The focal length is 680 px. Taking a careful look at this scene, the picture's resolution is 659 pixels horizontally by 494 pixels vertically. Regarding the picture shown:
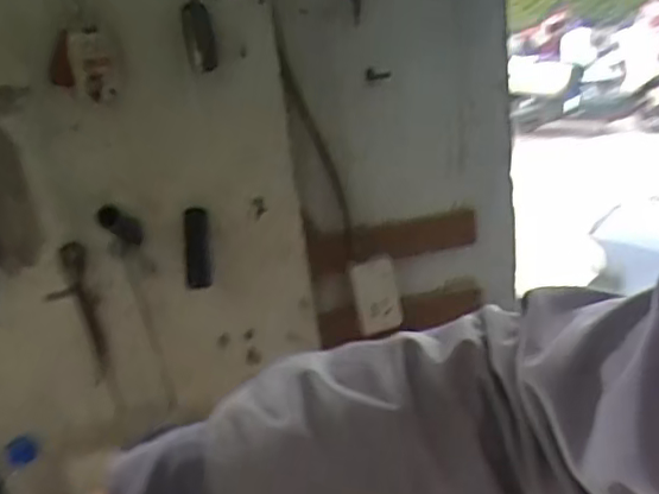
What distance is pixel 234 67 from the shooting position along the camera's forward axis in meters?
0.679

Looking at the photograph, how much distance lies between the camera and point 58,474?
0.715 m

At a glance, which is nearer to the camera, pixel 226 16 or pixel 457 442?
pixel 457 442

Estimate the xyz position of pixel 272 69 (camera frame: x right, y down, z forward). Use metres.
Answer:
(-0.059, -0.182, 0.695)

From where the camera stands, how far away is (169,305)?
0.727 meters

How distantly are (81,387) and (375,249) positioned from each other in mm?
381

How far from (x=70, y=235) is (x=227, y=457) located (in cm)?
43.2

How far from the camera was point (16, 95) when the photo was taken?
2.043ft

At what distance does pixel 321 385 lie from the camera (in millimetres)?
355

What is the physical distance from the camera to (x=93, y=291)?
2.314 feet

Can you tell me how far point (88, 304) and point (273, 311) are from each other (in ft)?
0.654

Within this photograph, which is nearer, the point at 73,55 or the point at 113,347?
the point at 73,55

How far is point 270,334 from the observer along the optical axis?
2.523 feet

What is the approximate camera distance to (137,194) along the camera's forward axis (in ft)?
2.326

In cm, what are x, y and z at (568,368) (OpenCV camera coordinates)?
(11.0, 5.6, 31.7)

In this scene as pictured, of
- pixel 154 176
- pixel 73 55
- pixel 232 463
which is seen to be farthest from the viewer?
pixel 154 176

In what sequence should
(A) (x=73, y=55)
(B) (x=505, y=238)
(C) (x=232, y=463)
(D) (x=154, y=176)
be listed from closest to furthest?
(C) (x=232, y=463), (A) (x=73, y=55), (D) (x=154, y=176), (B) (x=505, y=238)

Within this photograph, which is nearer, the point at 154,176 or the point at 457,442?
the point at 457,442

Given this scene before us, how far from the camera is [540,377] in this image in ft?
1.043

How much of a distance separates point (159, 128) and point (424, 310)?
0.439 metres

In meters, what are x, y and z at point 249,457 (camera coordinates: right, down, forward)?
(-0.038, 0.102, 0.325)

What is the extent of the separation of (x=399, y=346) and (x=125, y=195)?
435mm

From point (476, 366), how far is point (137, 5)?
1.696ft
